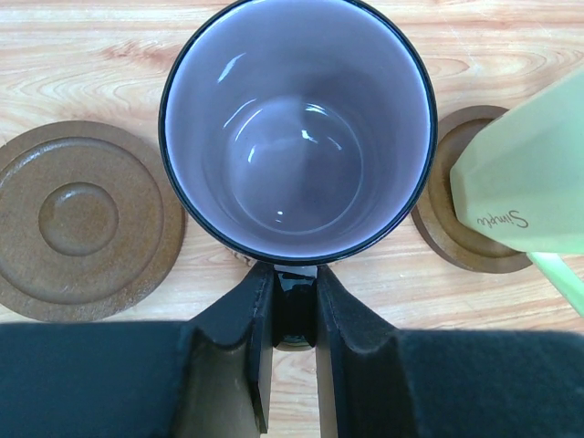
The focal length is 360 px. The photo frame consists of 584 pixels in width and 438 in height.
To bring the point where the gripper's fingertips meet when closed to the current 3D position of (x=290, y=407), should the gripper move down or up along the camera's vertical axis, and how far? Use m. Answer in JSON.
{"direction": "down", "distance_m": 0.089}

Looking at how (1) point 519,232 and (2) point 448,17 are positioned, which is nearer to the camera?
(1) point 519,232

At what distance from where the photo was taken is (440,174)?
22.5cm

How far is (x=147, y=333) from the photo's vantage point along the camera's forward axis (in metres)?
0.034

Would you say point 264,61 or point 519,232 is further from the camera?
point 519,232

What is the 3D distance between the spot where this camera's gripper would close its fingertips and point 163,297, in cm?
9.6

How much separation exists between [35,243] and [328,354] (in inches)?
7.31

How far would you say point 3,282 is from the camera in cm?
18.2

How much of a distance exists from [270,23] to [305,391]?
0.189 metres

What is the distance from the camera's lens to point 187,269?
0.206 m

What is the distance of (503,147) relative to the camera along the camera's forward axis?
0.530ft

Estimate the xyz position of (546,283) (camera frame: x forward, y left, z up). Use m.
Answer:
(0.236, -0.167, -0.041)

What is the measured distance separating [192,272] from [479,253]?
0.176 meters

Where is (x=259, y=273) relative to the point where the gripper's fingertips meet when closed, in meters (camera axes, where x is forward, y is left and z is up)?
(-0.027, 0.012, 0.001)

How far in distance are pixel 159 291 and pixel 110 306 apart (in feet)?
0.084

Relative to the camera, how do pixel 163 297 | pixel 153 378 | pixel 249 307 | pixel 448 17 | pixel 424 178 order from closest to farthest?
pixel 153 378
pixel 249 307
pixel 424 178
pixel 163 297
pixel 448 17

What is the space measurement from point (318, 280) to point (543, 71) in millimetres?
251

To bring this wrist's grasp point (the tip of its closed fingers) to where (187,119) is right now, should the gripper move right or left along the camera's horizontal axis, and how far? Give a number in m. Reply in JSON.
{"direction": "left", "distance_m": 0.036}

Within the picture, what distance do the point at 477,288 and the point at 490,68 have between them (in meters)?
0.153

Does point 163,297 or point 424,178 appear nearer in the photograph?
point 424,178

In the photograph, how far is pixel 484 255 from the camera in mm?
222

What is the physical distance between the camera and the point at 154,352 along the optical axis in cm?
3.3

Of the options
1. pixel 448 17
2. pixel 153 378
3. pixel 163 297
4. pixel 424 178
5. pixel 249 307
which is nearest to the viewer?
pixel 153 378

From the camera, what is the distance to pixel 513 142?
0.154 meters

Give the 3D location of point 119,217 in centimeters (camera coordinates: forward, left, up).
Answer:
(19.6, 9.9, 0.3)

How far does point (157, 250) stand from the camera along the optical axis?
0.196 m

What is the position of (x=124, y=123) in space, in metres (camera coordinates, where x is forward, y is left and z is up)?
(0.209, 0.102, 0.058)
